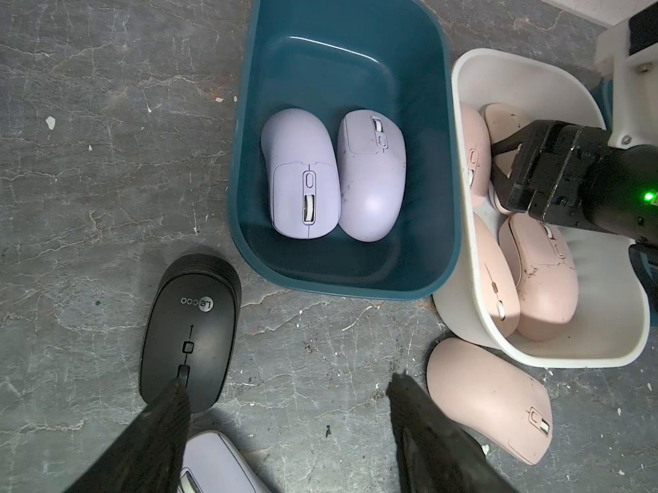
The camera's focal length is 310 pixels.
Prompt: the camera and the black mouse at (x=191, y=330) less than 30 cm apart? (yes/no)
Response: Yes.

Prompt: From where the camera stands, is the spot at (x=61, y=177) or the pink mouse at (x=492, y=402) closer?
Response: The spot at (x=61, y=177).

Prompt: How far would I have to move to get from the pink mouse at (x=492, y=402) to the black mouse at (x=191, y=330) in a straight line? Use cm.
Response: 22.6 cm.

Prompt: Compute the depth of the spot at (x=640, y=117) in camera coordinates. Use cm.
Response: 22.6 cm.

